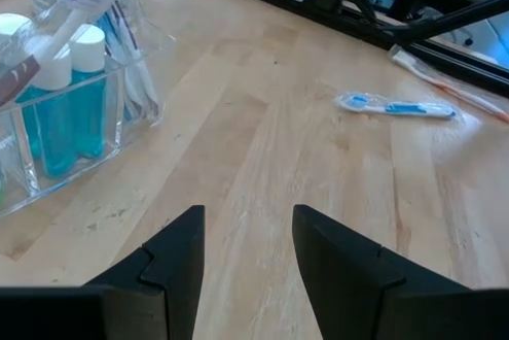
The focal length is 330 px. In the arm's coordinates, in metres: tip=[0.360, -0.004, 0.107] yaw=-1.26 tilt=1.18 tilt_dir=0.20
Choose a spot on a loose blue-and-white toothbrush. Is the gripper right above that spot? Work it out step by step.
Loose blue-and-white toothbrush: pixel (394, 105)
Where the gripper would land: (182, 333)
Offset right in the image ≈ 0.239 m
Offset up in the image ≈ 0.275 m
Image right, in the arm's axes = (cos(yaw), sin(yaw)) = (cos(-1.26), sin(-1.26)) = (0.306, -0.952)
Image up, in the arm's axes = (-sin(yaw), cos(yaw)) = (0.952, 0.306)
Move = offset right × image right + offset up × image up = 0.239 × (0.306, -0.952) + 0.275 × (0.952, 0.306) = (0.335, -0.143) m
Goal = tip + move = (0.360, -0.004) + (0.335, -0.143) = (0.695, -0.147) m
Length of the move = √(0.335² + (-0.143)²) = 0.364 m
Lined up (within 0.02 m)? 0.364 ≥ 0.02, so no
